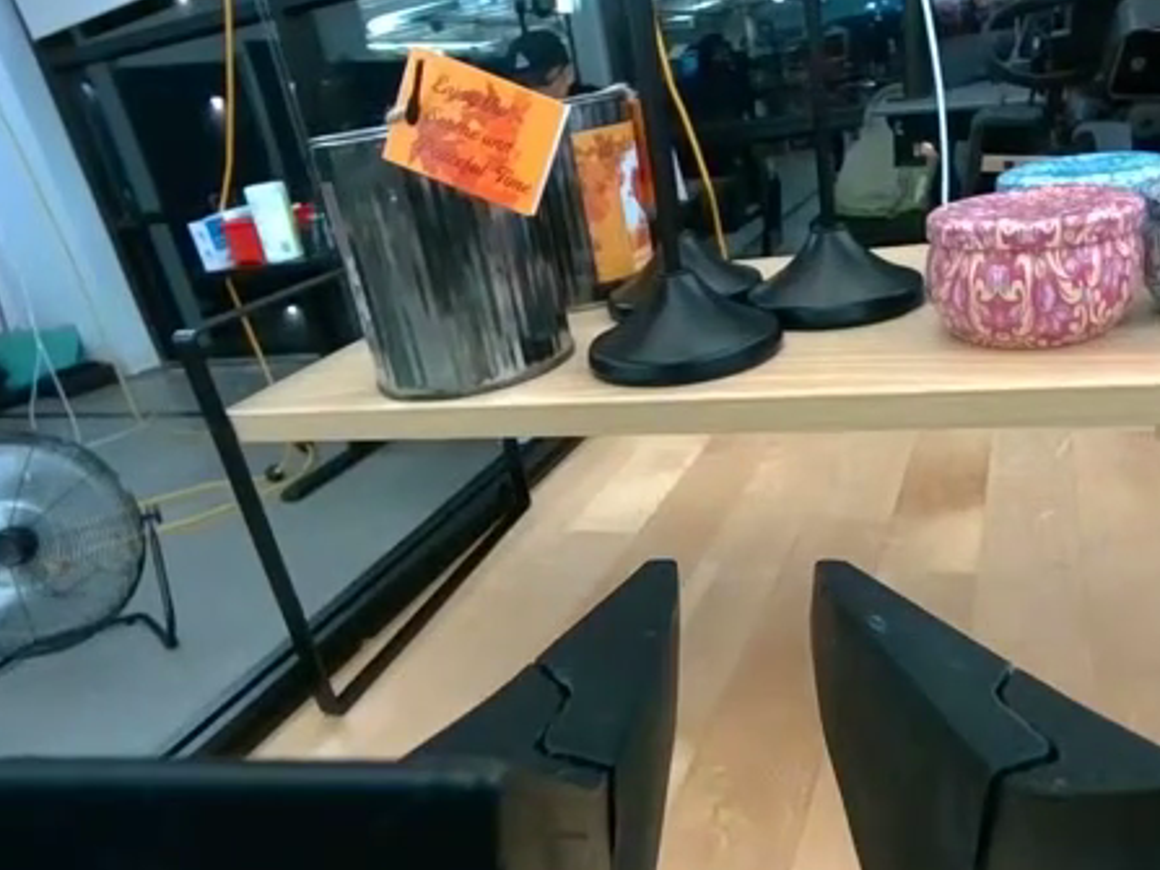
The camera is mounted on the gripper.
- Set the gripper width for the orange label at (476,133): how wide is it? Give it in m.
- 0.048 metres
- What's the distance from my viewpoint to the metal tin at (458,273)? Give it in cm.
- It's roughly 28.5 centimetres from the lens.
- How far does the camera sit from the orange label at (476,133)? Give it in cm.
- I'd estimate 26.0 centimetres.
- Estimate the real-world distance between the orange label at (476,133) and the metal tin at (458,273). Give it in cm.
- They're about 4.7 centimetres apart.
